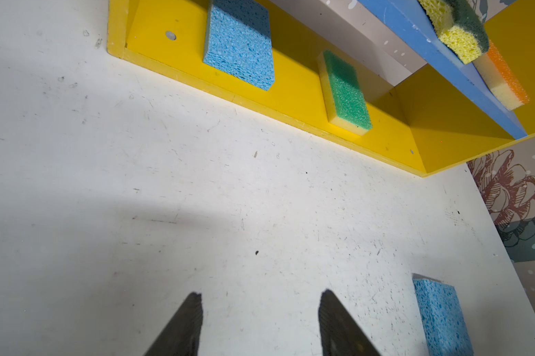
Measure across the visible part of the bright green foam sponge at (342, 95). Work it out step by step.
True size ≈ 11.8 cm
Edges: (330, 51), (352, 132)
Size in the image = sqrt((352 - 330)^2 + (132 - 51)^2) = 84 px
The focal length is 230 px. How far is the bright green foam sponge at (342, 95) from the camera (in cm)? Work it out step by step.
Distance = focal length * true size / size in the image = 230 * 11.8 / 84 = 32.3 cm
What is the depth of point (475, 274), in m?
0.40
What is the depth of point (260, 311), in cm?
17.6
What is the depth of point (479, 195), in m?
0.58
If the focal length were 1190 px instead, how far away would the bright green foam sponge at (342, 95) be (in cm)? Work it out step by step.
Distance = focal length * true size / size in the image = 1190 * 11.8 / 84 = 167.2 cm
